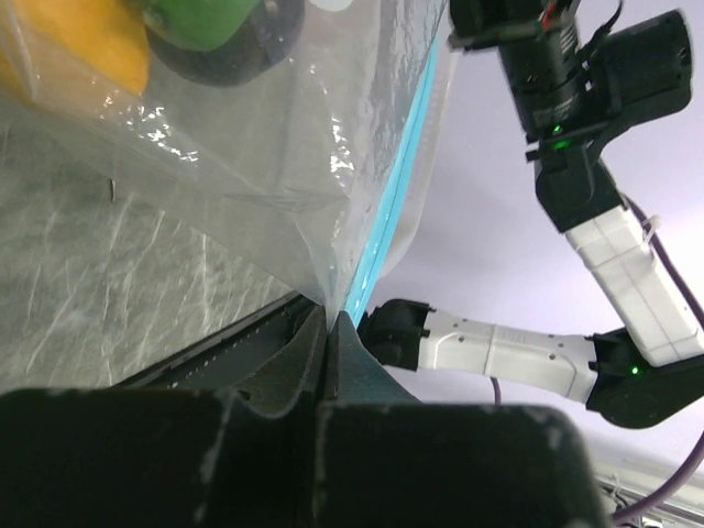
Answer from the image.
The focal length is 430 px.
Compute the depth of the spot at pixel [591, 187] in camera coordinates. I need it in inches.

13.7in

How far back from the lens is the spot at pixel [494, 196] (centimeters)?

76.7cm

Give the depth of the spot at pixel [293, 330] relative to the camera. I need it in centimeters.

50.8cm

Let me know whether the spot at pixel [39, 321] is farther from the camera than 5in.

yes

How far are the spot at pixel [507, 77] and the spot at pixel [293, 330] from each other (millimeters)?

342mm

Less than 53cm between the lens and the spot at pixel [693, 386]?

yes

